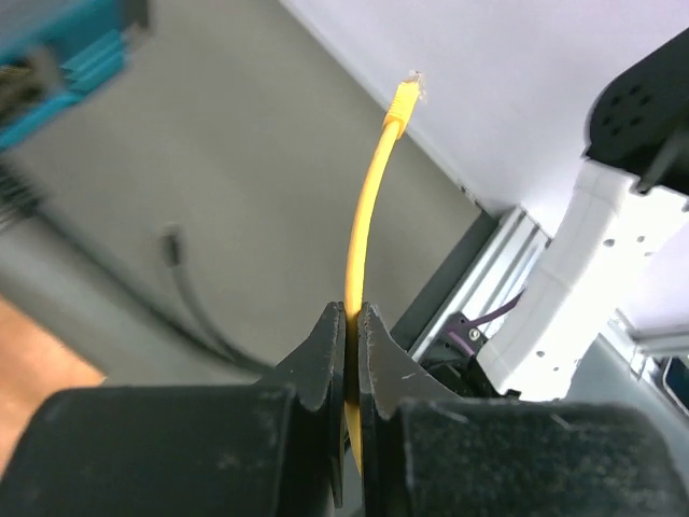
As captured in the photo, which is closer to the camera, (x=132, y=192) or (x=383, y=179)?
(x=132, y=192)

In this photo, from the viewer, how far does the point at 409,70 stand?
589 millimetres

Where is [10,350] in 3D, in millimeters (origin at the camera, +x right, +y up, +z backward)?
(-283, -76, -347)

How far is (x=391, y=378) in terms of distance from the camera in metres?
0.08

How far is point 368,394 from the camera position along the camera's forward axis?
7.2 centimetres

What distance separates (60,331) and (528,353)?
405 millimetres

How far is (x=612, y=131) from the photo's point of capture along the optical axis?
0.940 ft

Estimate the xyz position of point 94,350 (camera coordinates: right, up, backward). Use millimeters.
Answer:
(-232, -83, -378)

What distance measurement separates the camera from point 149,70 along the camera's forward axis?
1.551 feet

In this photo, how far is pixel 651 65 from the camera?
0.27m

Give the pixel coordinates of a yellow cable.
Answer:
[361, 215]

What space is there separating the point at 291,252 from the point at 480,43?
13.51 inches

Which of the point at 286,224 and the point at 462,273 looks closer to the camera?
the point at 286,224

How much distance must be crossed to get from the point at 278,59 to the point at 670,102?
44.5 centimetres

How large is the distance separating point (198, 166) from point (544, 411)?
1.586 feet

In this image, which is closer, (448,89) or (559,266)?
(559,266)

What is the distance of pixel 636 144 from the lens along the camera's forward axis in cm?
26.6

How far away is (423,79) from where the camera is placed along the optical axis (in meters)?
0.59
